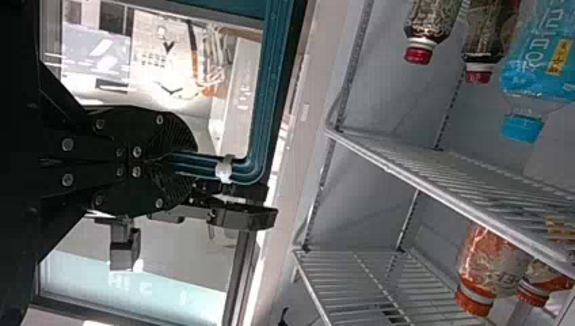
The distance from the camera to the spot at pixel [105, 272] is 1.6 m.
